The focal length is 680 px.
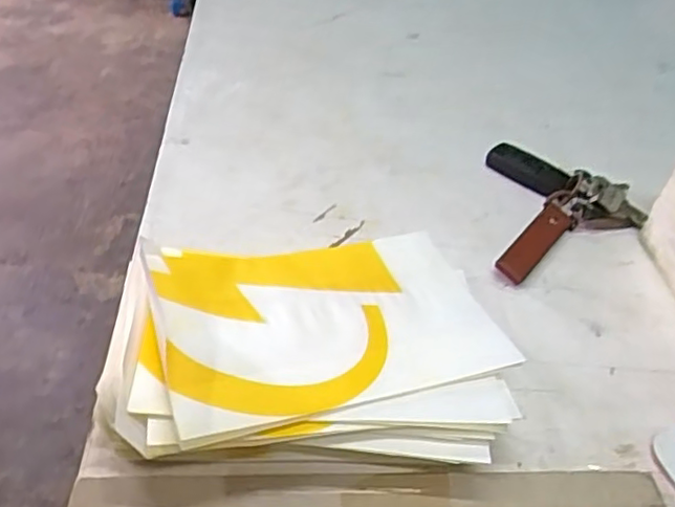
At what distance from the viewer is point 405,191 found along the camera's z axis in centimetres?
49.9

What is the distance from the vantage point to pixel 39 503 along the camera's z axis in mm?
1028

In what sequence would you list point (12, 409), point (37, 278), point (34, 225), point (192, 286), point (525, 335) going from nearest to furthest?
point (192, 286), point (525, 335), point (12, 409), point (37, 278), point (34, 225)

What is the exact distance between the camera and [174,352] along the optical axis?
326 mm

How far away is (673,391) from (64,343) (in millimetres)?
1124

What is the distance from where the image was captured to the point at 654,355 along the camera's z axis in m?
0.40

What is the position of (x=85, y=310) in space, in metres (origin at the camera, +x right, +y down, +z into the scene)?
(-0.485, 0.110, 1.318)

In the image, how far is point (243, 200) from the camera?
48.7cm

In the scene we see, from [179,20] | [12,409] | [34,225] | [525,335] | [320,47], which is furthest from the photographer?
[179,20]

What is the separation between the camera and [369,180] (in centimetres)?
50.6

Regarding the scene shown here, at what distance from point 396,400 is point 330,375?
0.109 feet

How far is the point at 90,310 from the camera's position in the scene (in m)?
1.32

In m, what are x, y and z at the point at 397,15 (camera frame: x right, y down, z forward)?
(0.063, -0.247, 0.710)

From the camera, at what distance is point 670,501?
1.092 ft

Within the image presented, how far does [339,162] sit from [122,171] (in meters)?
1.27

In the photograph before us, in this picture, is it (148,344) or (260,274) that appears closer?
(148,344)

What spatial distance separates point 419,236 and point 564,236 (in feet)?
0.40

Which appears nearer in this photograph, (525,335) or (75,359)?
(525,335)

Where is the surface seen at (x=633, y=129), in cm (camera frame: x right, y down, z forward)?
(24.7, -10.3, 57.0)

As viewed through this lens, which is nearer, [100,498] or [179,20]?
[100,498]

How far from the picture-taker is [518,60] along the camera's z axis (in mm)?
637

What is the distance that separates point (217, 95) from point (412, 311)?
0.31 m

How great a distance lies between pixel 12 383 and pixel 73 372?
103 millimetres
